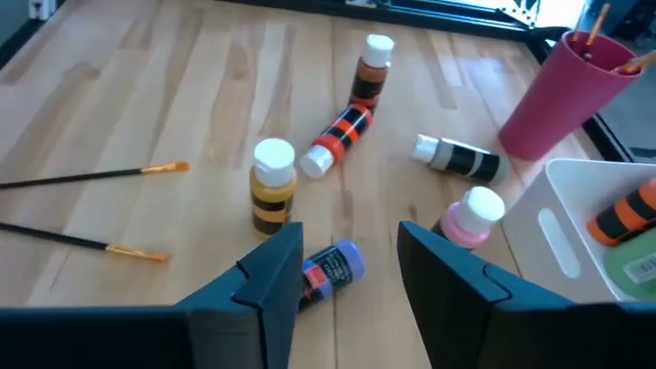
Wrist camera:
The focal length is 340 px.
[INFO] end effector tip to the yellow bottle at (272, 170) distance: 0.121m
[INFO] Gripper-view vertical move to the purple bottle at (333, 268): Down
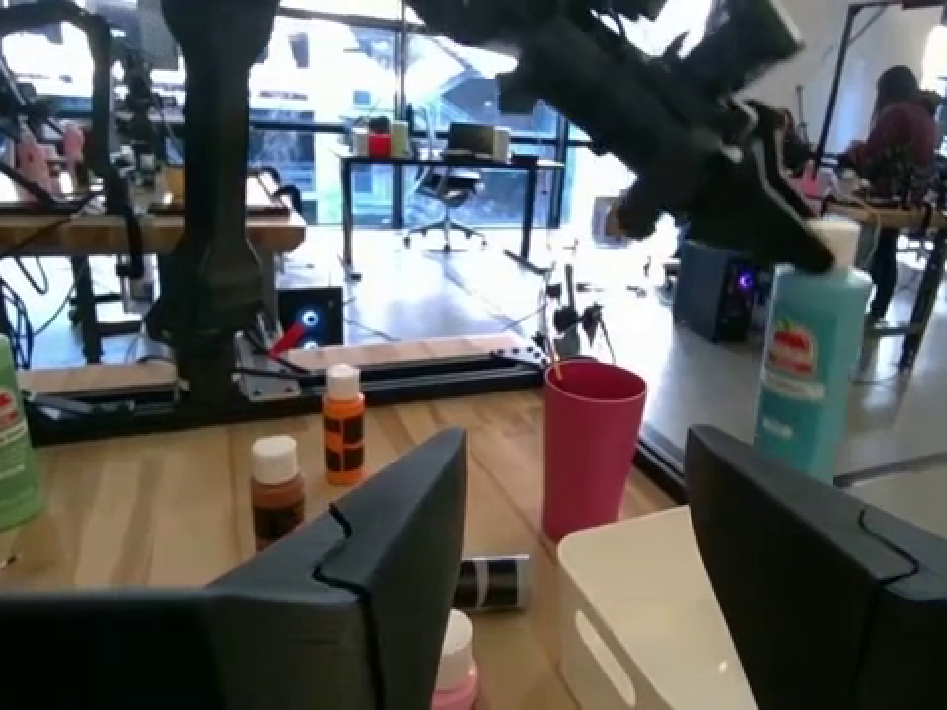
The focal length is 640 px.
[INFO] end effector tip to the cup at (604, 444) distance: 0.354m
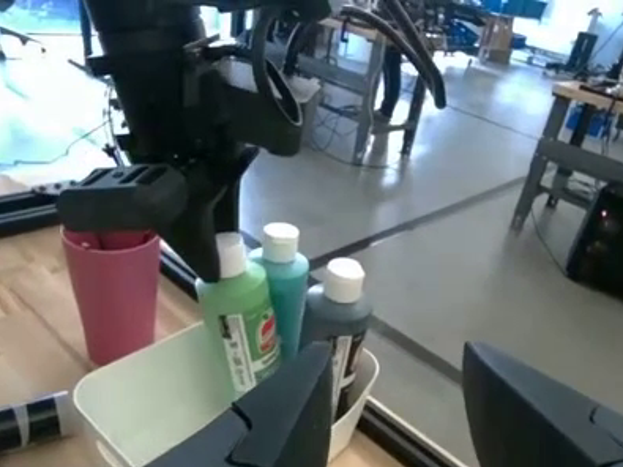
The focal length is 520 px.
[INFO] end effector tip to the translucent white tray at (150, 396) distance: 0.350m
